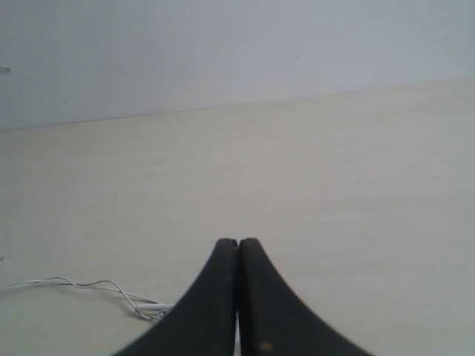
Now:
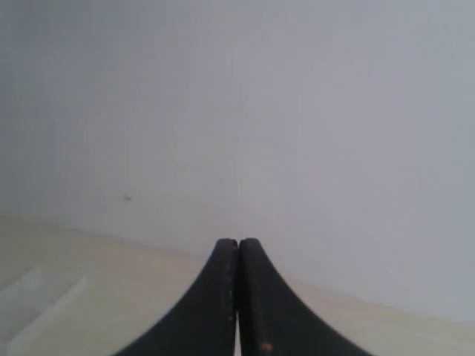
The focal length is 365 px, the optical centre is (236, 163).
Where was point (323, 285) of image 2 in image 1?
[240, 99]
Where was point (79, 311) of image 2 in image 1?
out of view
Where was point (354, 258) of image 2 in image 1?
[261, 58]
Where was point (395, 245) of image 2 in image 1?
[295, 26]
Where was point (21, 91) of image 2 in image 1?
out of view
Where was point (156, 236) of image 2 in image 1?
[54, 113]
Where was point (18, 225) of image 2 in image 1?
out of view
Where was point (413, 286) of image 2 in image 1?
[322, 67]
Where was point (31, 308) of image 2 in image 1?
out of view
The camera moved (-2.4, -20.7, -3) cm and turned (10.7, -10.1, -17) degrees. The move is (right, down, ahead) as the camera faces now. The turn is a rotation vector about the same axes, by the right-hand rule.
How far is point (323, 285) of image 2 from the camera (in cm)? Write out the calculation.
Same point in image 1: (240, 99)
Lens distortion: small
Without the rotation = (240, 99) rotated by (-10.7, 10.1, 17) degrees = (313, 180)
Parallax in y = 180 − 285 = -105 px
Pixels from centre = 180 − 163 = 17 px
Depth = (focal length × move down − pixels from centre × move ahead) ÷ parallax = (365 × (-20.7) − 17 × (-3)) ÷ (-105) = (-7555.5 − (-51)) ÷ (-105) = -7504.5 ÷ (-105) = 71.5 cm
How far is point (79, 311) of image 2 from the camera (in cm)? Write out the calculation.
Same point in image 1: out of view, so can't triangulate
Estimated depth ≈ 61.9 cm
